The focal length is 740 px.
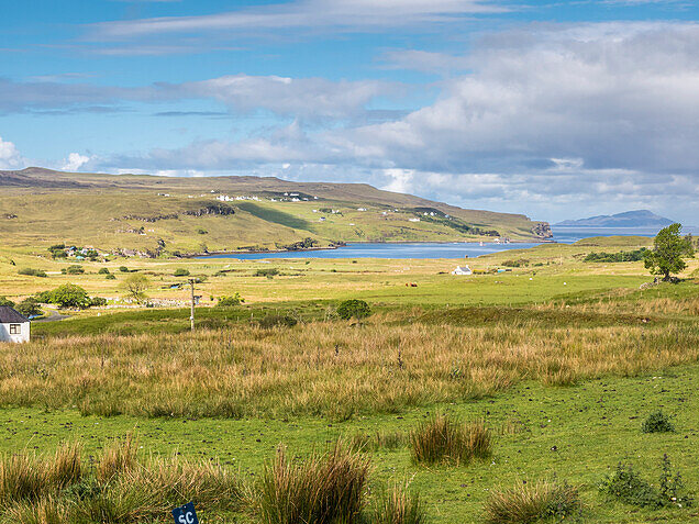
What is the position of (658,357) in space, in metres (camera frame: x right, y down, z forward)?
(7.99, 2.50, 19.21)

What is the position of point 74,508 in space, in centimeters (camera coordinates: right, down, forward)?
(-289, 259, 756)

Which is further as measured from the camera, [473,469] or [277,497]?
[473,469]

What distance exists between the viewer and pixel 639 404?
13.5 m

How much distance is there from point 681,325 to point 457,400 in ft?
46.4

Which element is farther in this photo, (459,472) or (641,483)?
(459,472)

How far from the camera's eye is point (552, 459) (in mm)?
9888

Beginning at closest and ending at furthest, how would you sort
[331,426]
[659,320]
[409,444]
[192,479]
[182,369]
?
[192,479] < [409,444] < [331,426] < [182,369] < [659,320]

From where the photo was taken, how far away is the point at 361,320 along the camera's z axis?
47215mm

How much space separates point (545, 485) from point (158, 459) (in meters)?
4.58

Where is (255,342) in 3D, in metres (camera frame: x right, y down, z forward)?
(-3.83, 3.29, 29.81)

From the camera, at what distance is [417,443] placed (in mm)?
10319

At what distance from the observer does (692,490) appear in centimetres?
744

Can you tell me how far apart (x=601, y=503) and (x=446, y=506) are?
63.7 inches

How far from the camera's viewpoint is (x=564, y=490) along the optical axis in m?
7.66

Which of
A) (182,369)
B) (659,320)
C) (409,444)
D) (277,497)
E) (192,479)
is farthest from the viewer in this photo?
(659,320)

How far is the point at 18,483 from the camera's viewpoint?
8.36 metres

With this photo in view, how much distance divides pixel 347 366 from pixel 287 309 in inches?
1966

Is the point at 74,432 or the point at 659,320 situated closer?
the point at 74,432

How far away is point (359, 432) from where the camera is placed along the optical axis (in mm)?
12706

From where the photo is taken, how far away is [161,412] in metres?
16.1

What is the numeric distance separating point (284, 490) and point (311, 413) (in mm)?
8560

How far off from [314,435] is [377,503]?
5320 mm
